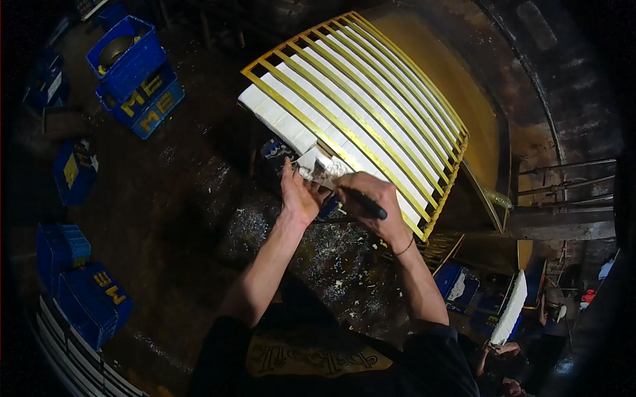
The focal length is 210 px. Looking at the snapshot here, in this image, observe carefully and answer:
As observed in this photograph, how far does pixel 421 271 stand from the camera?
0.304 meters

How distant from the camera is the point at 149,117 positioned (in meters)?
0.930

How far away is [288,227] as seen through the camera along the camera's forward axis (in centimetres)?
35.9

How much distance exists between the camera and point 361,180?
0.974 ft

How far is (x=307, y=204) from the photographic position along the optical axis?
0.395 m

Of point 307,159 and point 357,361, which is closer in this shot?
point 357,361

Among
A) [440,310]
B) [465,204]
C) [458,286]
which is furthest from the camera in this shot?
[458,286]

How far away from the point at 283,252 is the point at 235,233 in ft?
3.273

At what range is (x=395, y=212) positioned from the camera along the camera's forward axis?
29.6 centimetres

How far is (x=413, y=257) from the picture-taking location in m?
0.303

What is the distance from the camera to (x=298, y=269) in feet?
4.354

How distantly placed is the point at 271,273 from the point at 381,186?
23.0cm

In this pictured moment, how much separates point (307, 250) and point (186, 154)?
42.44 inches

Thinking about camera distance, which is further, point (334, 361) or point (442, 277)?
point (442, 277)

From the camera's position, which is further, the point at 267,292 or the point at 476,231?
the point at 476,231

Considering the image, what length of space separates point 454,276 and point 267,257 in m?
1.660

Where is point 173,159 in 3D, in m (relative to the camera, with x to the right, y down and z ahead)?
(-0.965, -0.276, 1.111)

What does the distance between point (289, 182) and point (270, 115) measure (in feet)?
0.472

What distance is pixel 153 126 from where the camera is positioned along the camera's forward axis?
103.4cm

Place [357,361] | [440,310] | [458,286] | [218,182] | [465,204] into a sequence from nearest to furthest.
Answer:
[357,361], [440,310], [465,204], [218,182], [458,286]

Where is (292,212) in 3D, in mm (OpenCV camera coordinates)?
(-45, 22, 365)

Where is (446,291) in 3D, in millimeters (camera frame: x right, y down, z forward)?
(1021, 725, 1265)

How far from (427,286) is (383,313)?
1473mm
